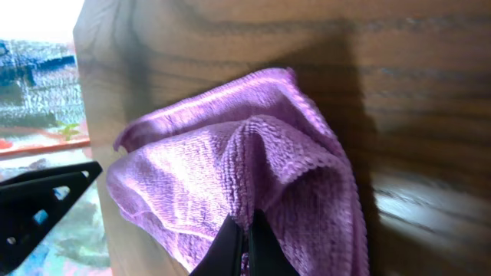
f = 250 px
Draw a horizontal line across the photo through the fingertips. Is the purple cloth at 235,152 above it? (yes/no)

Yes.

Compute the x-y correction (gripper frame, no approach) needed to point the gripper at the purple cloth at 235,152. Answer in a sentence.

The alignment correction needed for the purple cloth at 235,152 in the gripper's frame is 0.003 m to the left and 0.028 m up.

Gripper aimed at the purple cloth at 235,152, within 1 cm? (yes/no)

no

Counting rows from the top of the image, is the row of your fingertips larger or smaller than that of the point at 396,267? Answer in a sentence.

The row number is smaller for the fingertips.

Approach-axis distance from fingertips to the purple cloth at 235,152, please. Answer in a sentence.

In the gripper's forward direction, the gap from the tips to the purple cloth at 235,152 measures 0.009 m.

